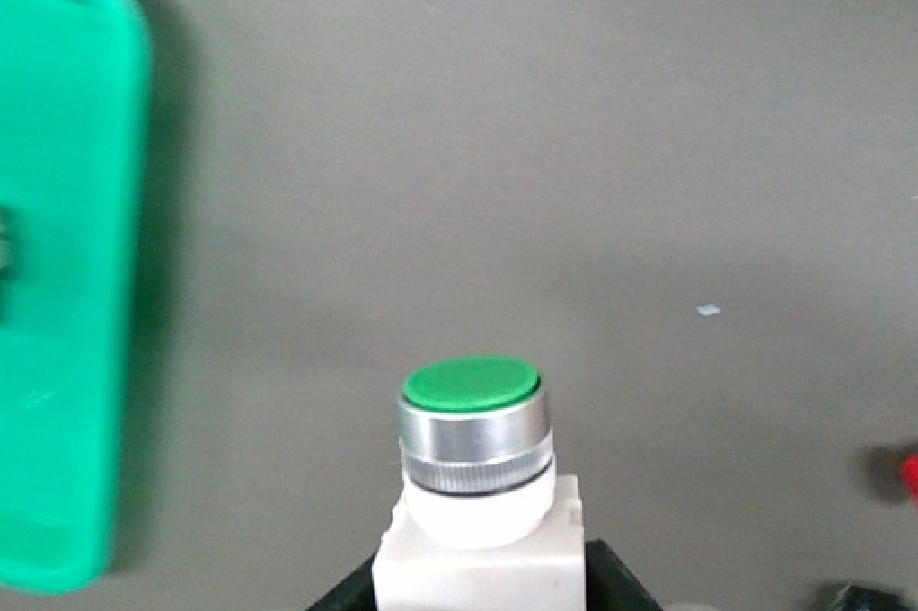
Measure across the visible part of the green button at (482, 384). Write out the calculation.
Actual size ≈ 2.5 cm
Edges: (405, 384), (538, 384)
Size in pixels = 538 − 405 = 133 px
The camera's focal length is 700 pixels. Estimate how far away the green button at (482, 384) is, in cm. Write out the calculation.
Depth = focal length × actual size ÷ size in pixels = 700 × 2.5 ÷ 133 = 13.2 cm
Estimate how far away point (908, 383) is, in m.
0.337
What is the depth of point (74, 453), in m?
0.383
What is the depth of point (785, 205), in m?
0.314
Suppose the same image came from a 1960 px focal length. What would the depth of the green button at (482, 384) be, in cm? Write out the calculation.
Depth = focal length × actual size ÷ size in pixels = 1960 × 2.5 ÷ 133 = 36.8 cm
